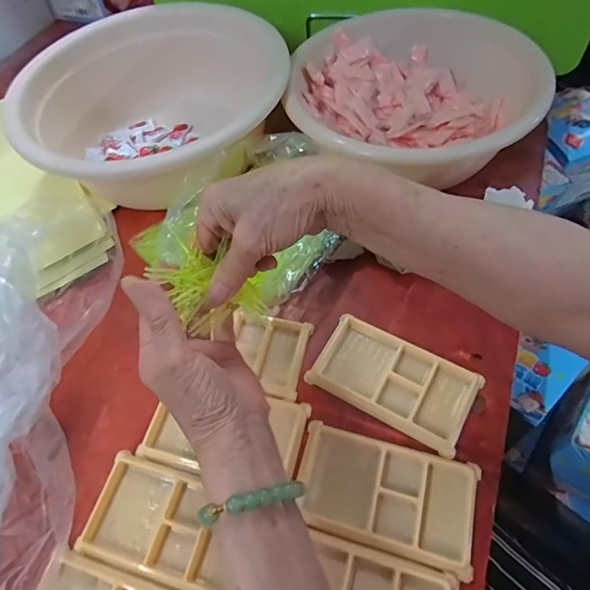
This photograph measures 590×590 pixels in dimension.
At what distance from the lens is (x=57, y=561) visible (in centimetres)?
33.4

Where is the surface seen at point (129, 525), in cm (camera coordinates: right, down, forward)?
(-13.8, 19.1, 35.9)

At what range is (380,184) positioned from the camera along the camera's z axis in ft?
0.850

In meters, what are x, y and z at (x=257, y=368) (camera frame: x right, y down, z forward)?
(-0.035, 0.068, 0.404)

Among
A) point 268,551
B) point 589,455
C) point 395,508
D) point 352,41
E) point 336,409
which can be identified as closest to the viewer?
point 268,551

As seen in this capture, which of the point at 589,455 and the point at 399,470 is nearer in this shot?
the point at 399,470

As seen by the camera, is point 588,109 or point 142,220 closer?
point 142,220

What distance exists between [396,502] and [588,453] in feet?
0.959

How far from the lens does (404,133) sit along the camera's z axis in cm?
52.9

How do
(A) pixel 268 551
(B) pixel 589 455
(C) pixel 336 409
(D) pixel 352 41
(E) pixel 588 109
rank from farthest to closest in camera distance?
(E) pixel 588 109 > (D) pixel 352 41 > (B) pixel 589 455 > (C) pixel 336 409 > (A) pixel 268 551

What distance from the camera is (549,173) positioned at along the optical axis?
0.726 metres

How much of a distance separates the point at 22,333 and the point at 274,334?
0.229 metres

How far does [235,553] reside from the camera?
0.793ft

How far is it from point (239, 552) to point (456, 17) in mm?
612

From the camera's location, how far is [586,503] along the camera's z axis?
1.900 feet

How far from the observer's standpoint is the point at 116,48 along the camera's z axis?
598mm

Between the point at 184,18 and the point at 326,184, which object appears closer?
the point at 326,184

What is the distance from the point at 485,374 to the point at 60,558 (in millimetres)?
383

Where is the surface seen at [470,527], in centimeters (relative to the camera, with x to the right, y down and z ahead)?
(13.1, 17.4, 33.2)

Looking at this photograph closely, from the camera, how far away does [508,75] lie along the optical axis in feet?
1.703

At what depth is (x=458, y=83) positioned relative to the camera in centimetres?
58.6

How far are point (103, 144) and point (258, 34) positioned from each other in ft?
0.848

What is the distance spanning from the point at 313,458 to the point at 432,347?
151 millimetres
